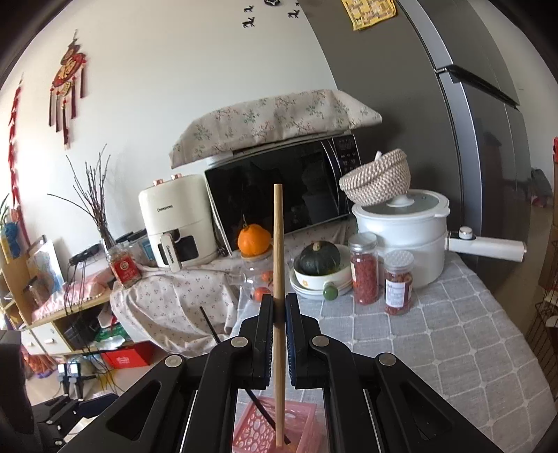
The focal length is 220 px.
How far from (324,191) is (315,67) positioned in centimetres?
67.2

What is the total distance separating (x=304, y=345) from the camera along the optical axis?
0.08m

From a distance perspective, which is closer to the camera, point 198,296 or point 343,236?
point 198,296

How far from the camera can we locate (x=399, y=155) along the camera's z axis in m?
0.37

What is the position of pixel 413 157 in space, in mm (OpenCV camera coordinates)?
(424, -282, 552)

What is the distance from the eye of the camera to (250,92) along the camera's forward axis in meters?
0.73

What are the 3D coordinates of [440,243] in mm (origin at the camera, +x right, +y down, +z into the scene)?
(333, -4, 358)

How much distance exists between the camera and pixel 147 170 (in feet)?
2.44

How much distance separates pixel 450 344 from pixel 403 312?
0.410ft

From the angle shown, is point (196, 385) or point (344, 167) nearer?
point (196, 385)

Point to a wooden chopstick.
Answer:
(278,279)

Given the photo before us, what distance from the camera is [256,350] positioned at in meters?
0.07

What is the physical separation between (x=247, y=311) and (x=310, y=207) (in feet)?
1.10

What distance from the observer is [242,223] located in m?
0.58

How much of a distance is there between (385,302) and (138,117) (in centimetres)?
110.3

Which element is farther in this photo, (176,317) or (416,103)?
(176,317)

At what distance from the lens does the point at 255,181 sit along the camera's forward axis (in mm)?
550

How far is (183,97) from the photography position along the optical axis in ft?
2.23
